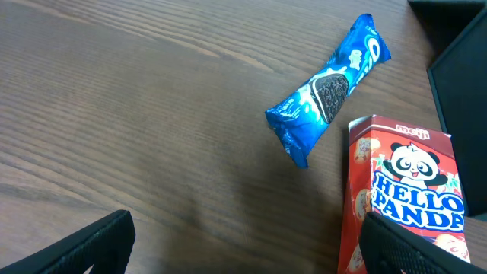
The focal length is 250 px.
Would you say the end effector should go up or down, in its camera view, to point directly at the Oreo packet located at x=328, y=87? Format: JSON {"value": "up"}
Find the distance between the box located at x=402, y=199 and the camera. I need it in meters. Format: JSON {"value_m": 0.152}
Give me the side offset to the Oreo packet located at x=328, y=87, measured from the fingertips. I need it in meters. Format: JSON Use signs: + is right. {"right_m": 0.067}
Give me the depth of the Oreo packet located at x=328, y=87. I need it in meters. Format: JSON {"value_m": 0.199}
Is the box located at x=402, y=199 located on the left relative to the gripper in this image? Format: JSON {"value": false}
